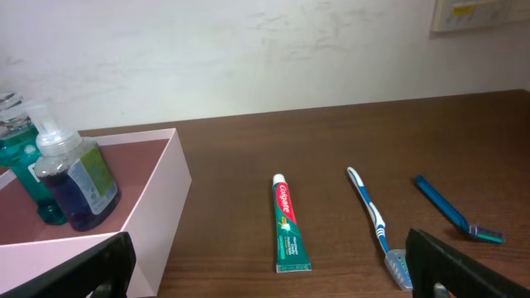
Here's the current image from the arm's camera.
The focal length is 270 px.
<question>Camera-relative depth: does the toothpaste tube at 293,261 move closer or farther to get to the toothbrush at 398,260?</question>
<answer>Closer.</answer>
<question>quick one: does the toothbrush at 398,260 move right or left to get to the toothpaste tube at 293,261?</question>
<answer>Left.</answer>
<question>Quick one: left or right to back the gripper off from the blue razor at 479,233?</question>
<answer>Left.</answer>
